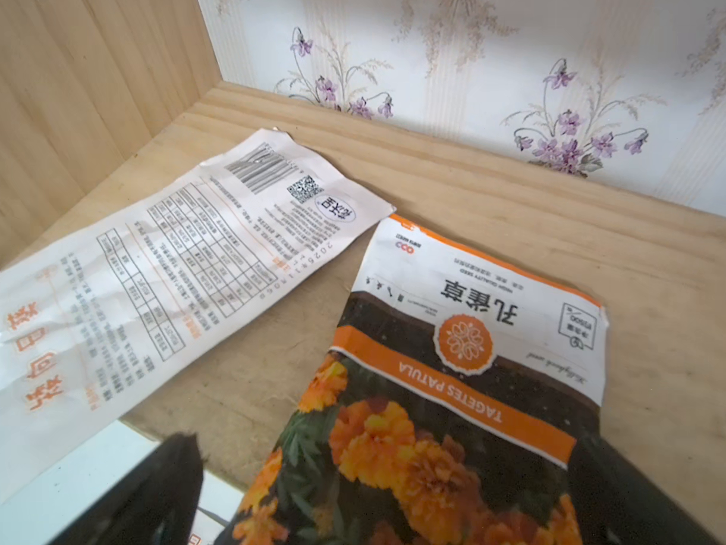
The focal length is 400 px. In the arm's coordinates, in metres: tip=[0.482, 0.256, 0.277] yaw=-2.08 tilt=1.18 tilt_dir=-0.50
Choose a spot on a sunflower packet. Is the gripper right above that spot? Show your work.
Sunflower packet: pixel (409, 487)
Where the gripper would land: (380, 498)
Error right in the picture ≈ 0.010 m
Error up in the picture ≈ 0.003 m
Picture right, in the arm's axes = (cos(yaw), sin(yaw)) = (cos(-2.08), sin(-2.08)) = (-0.487, -0.873)
Picture up, in the arm's axes = (-sin(yaw), cos(yaw)) = (0.873, -0.487)
Move = error right × picture right + error up × picture up = 0.010 × (-0.487, -0.873) + 0.003 × (0.873, -0.487) = (-0.002, -0.010) m
Target = tip + move = (0.482, 0.256) + (-0.002, -0.010) = (0.480, 0.246) m
Length of the move = √((-0.002)² + (-0.010)²) = 0.010 m
Lined up (within 0.02 m)? 0.010 < 0.02, so yes
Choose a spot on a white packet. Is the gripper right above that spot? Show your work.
White packet: pixel (112, 309)
Where the gripper would land: (380, 498)
Error right in the picture ≈ -0.119 m
Error up in the picture ≈ 0.066 m
Picture right, in the arm's axes = (cos(yaw), sin(yaw)) = (cos(-2.08), sin(-2.08)) = (-0.487, -0.873)
Picture up, in the arm's axes = (-sin(yaw), cos(yaw)) = (0.873, -0.487)
Move = error right × picture right + error up × picture up = -0.119 × (-0.487, -0.873) + 0.066 × (0.873, -0.487) = (0.116, 0.072) m
Target = tip + move = (0.482, 0.256) + (0.116, 0.072) = (0.598, 0.328) m
Length of the move = √(0.116² + 0.072²) = 0.137 m
Lined up (within 0.02 m)? 0.137 ≥ 0.02, so no
